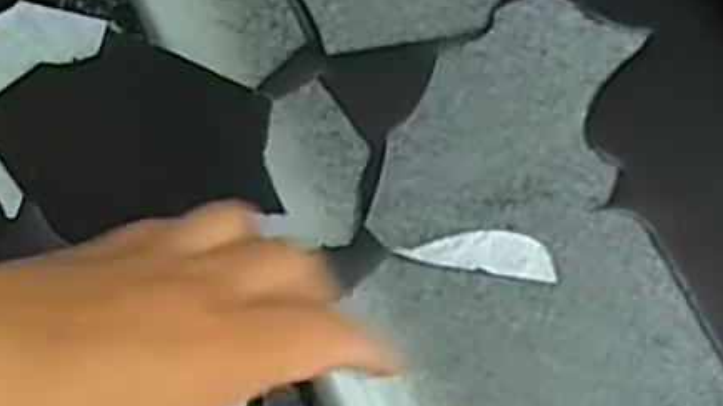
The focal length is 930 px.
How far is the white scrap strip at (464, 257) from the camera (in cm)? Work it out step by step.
Opposite edges: (391, 250), (557, 278)
Real span ≈ 7.1 cm
Span in the image = √((557 - 391)² + (278 - 250)²) = 168 px
Depth = focal length × real span / span in the image = 930 × 7.1 / 168 = 39.3 cm
